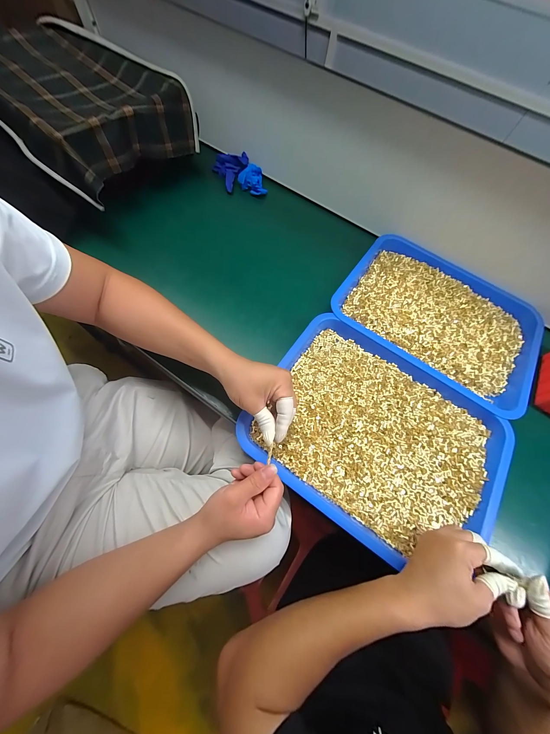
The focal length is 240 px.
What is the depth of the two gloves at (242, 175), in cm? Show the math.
Endpoints: (212, 170), (261, 170)
Real size ≈ 13.0 cm
Apparent size = 261 − 212 = 49 px
Depth = focal length × real size ÷ apparent size = 240 × 13.0 ÷ 49 = 63.7 cm
